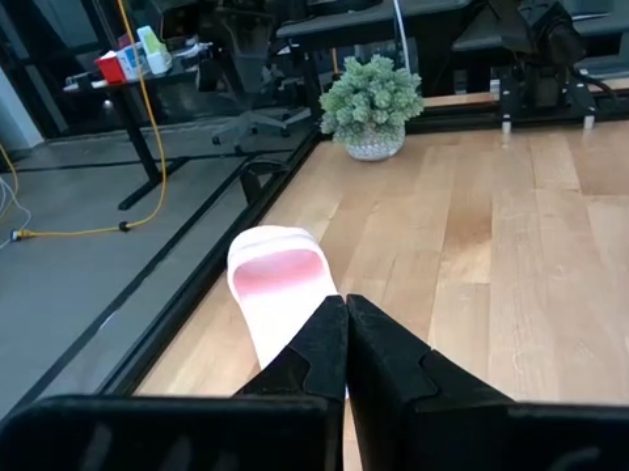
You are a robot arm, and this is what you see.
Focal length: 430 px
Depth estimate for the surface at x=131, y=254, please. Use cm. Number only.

238.4

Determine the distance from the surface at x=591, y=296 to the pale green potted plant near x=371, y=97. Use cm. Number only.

36.0

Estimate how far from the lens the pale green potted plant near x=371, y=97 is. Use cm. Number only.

57.8

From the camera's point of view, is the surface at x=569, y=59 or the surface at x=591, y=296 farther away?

surface at x=569, y=59

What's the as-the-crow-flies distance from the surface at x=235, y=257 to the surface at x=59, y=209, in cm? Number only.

330.7

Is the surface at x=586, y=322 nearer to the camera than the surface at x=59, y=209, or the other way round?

surface at x=586, y=322

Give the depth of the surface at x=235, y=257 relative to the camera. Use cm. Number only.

42.2

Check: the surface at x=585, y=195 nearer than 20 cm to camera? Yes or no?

No.

